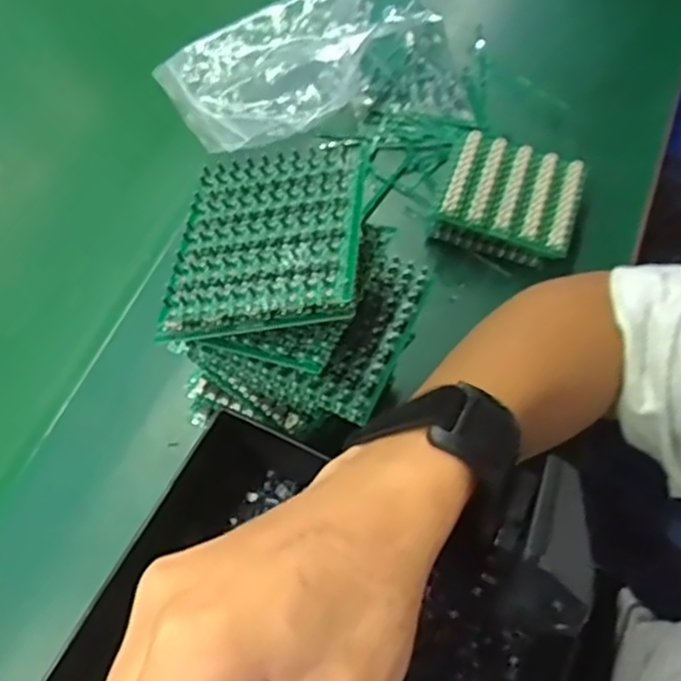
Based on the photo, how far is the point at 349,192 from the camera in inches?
11.88

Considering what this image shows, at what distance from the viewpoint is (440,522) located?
0.228 m

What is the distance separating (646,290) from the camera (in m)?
0.350

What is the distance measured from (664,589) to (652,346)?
0.474 metres

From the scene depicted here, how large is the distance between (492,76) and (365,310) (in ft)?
1.070

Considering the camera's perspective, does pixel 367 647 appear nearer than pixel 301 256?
Yes

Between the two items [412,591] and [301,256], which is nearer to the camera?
[412,591]

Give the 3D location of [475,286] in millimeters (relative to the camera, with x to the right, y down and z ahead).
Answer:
(91, -37, 482)

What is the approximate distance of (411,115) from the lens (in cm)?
55.0

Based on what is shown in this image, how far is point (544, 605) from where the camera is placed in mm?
243

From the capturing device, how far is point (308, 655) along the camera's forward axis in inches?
7.57

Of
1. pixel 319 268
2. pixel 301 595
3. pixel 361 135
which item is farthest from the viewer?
pixel 361 135

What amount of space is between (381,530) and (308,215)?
13.9 cm

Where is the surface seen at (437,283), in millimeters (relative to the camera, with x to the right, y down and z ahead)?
(65, -38, 479)

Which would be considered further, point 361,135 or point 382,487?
point 361,135

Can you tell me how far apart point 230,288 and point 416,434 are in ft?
0.312

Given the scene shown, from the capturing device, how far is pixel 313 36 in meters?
0.554

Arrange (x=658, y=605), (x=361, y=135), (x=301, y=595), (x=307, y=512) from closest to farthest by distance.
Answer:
(x=301, y=595), (x=307, y=512), (x=361, y=135), (x=658, y=605)

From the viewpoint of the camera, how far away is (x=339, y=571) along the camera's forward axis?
0.204 metres

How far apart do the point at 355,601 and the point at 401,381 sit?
0.807 feet

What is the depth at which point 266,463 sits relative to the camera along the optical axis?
37.5 cm

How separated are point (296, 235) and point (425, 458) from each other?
0.110 m

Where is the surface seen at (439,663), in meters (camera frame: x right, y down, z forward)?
(0.045, 0.148, 0.326)
